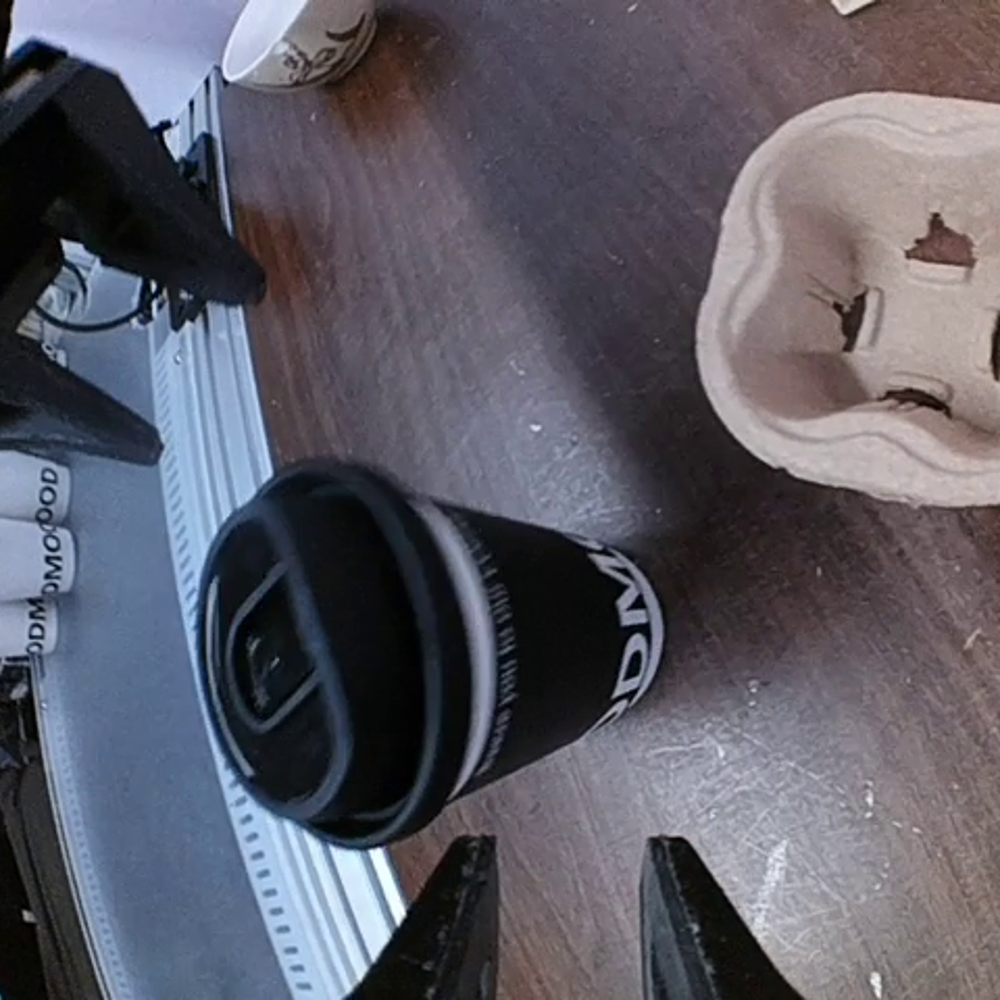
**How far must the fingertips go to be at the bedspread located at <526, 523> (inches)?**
not in frame

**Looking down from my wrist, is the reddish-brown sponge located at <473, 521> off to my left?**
not in frame

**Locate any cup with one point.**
<403, 648>

